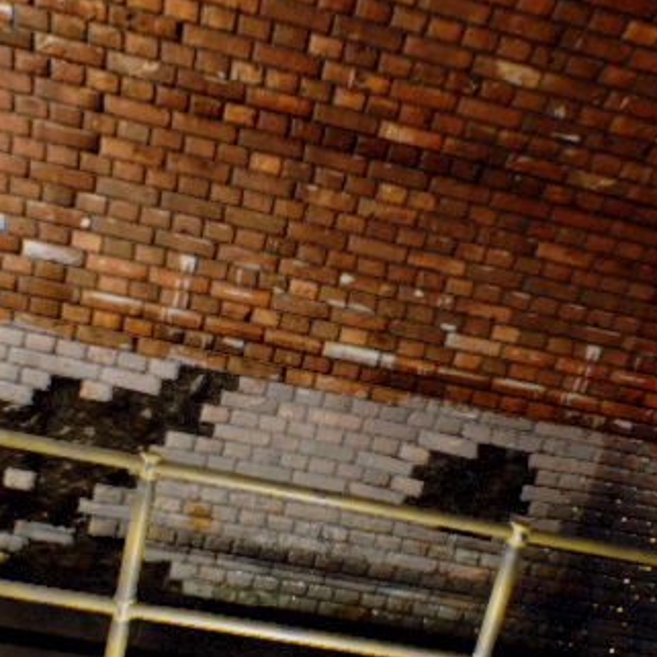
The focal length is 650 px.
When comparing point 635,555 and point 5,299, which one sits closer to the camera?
point 635,555

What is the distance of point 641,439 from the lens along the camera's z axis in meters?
3.70

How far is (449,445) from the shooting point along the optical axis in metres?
3.56

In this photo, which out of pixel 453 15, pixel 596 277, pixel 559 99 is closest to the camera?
pixel 453 15

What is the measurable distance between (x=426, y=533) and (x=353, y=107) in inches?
89.7

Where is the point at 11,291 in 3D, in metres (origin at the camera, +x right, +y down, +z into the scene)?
(-1.59, -0.17, 3.25)

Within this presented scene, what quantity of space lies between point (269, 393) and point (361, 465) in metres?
0.65

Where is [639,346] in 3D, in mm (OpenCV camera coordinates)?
(1676, 113, 3594)

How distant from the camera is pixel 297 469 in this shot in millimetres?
3538

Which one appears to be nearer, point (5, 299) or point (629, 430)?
point (5, 299)

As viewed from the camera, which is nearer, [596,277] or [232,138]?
[232,138]

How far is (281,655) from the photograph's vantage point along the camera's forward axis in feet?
10.5

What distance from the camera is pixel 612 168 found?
127 inches

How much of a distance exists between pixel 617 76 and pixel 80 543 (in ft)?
11.4

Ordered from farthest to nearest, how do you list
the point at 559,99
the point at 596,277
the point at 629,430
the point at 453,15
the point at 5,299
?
the point at 629,430
the point at 596,277
the point at 5,299
the point at 559,99
the point at 453,15

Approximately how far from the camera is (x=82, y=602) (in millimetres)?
2052

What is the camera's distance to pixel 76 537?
11.3 ft

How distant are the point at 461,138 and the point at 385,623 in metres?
2.68

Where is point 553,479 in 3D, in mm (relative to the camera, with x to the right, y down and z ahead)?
(1268, 868, 3688)

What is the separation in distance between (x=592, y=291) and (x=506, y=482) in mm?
1117

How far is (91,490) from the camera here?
11.3ft

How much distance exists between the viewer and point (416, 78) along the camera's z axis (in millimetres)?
3000

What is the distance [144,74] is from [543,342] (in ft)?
7.81
